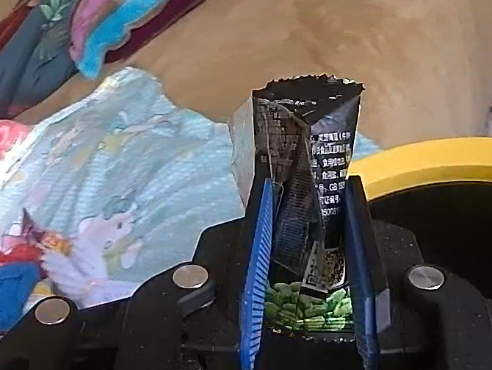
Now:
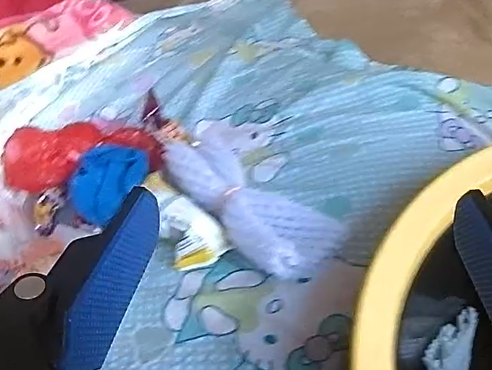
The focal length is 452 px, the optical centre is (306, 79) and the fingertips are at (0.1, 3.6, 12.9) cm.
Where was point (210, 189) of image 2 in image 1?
[76, 288]
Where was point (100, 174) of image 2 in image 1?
out of view
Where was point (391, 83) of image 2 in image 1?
[220, 146]
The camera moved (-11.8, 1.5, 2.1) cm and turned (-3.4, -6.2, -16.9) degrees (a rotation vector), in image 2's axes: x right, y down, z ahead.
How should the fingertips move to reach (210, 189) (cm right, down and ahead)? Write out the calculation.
In image 1: (76, 288)
Lens distortion: too large to triangulate
Depth: about 29.7 cm
Right of the camera: about -6.6 cm
Down from the camera: about 7.5 cm
From the fingertips = (right, down, depth) - fingertips = (-6.6, 7.5, 29.7) - (0.1, 3.6, 12.9) = (-6.7, 3.9, 16.8) cm
If I closed now, would that point be between the fingertips? no
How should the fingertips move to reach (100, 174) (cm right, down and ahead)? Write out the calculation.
In image 1: out of view, so can't triangulate
Depth: about 30.9 cm
Right of the camera: about -15.5 cm
Down from the camera: about 7.2 cm
From the fingertips = (right, down, depth) - fingertips = (-15.5, 7.2, 30.9) - (0.1, 3.6, 12.9) = (-15.6, 3.6, 18.0) cm
If I closed now, would that point be between the fingertips? no
